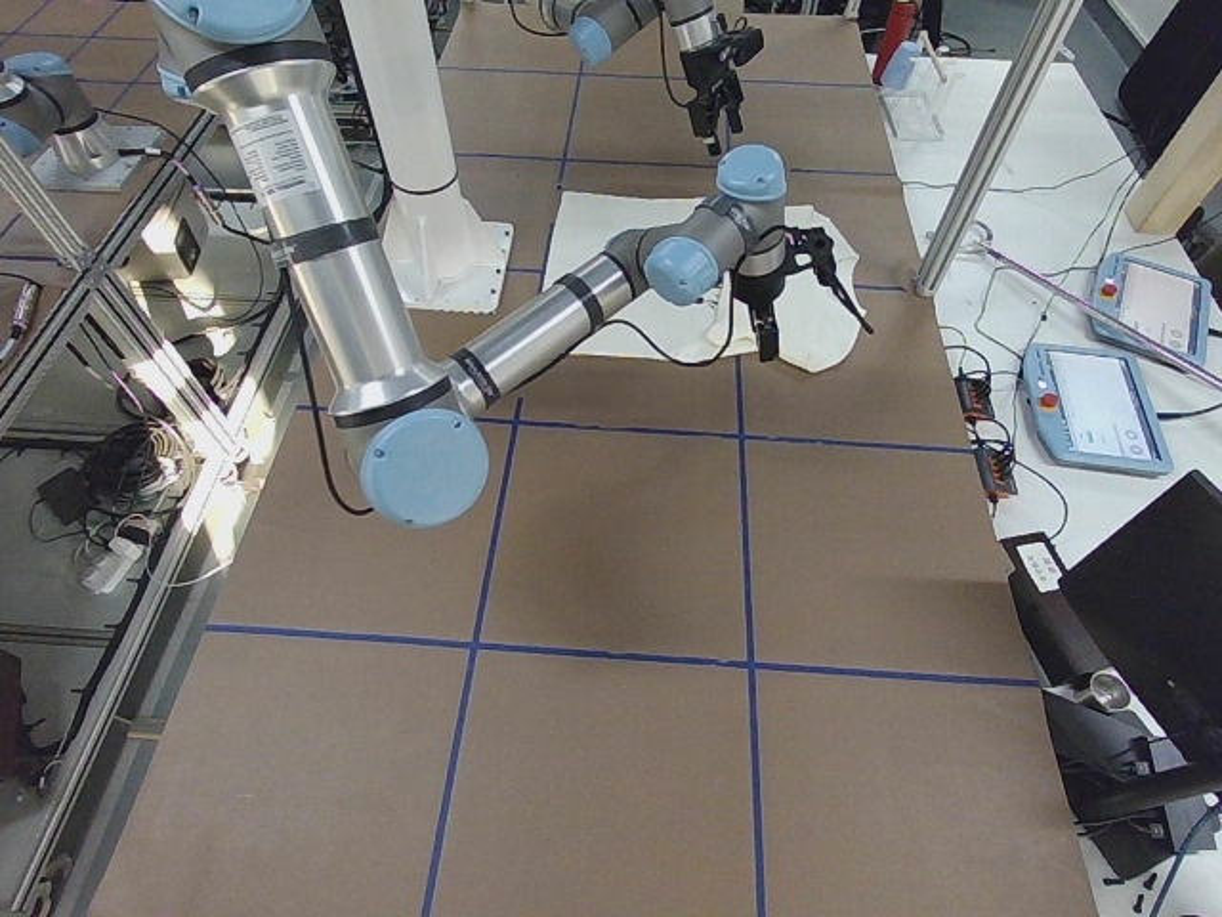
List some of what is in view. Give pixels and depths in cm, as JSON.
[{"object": "cream long-sleeve cat shirt", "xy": [812, 319], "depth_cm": 139.9}, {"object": "wooden stick", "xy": [923, 35], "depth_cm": 191.9}, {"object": "white power strip", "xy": [121, 554], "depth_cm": 184.6}, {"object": "white reacher grabber stick", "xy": [980, 237], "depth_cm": 170.8}, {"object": "small black electronics board", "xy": [974, 392], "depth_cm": 137.5}, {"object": "black laptop computer", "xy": [1148, 600], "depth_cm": 87.4}]
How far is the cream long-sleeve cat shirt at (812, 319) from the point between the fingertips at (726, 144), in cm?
37.3
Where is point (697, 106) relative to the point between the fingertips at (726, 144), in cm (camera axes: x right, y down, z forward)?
-6.3, -2.3, -9.4
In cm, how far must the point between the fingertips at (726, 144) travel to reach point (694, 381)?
42.9
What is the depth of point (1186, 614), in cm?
82.4
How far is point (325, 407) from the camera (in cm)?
126.3
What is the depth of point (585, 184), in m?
1.66
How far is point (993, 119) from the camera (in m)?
1.14
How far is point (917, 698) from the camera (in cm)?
97.9
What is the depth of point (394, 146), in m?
1.20
